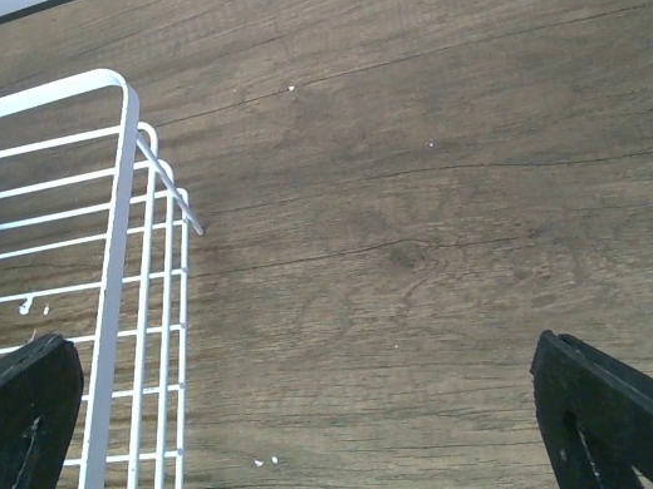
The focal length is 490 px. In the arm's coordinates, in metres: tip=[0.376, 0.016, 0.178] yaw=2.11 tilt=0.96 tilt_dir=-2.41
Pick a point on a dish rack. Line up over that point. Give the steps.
Dish rack: pixel (151, 178)
Where the gripper would land: (392, 418)
Gap right in the picture ≈ -0.099 m
Gap up in the picture ≈ 0.101 m
Picture right, in the arm's axes = (cos(yaw), sin(yaw)) = (cos(2.11), sin(2.11)) = (-0.513, 0.858)
Picture up, in the arm's axes = (-sin(yaw), cos(yaw)) = (-0.858, -0.513)
Move = gap right × picture right + gap up × picture up = -0.099 × (-0.513, 0.858) + 0.101 × (-0.858, -0.513) = (-0.036, -0.137) m
New position = tip + move = (0.376, 0.016) + (-0.036, -0.137) = (0.340, -0.121) m
Length of the move = √((-0.036)² + (-0.137)²) = 0.142 m
Lined up already (within 0.02 m)? 0.142 ≥ 0.02, so no
